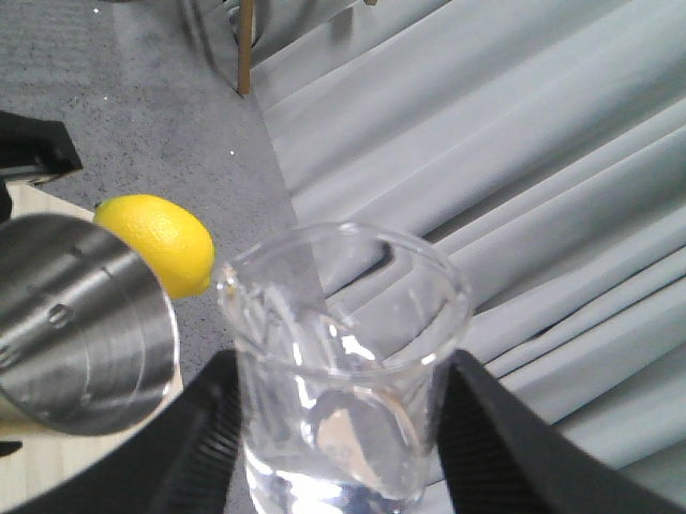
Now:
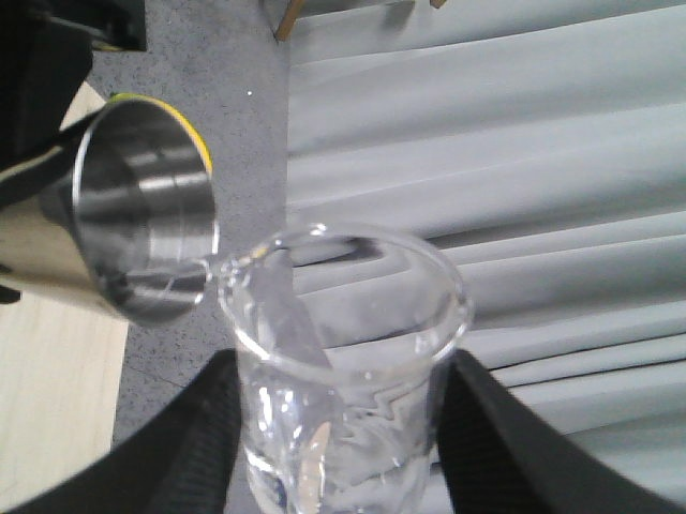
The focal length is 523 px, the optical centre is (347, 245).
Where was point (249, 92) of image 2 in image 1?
[231, 152]
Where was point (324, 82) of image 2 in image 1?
[298, 115]
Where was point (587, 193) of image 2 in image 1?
[584, 117]
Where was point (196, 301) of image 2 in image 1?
moved
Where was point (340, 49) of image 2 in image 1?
[301, 79]
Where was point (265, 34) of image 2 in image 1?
[228, 94]
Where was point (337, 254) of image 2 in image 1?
moved
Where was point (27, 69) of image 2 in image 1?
moved
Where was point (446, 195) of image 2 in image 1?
[448, 173]
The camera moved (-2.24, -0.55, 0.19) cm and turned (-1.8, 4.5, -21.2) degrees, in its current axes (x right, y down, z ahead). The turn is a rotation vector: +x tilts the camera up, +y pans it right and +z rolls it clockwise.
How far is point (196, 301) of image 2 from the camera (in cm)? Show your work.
In image 1: it moved, so can't triangulate
Estimated depth ≈ 11.6 cm
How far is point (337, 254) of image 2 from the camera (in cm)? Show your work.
In image 1: it moved, so can't triangulate
Estimated depth ≈ 14.6 cm
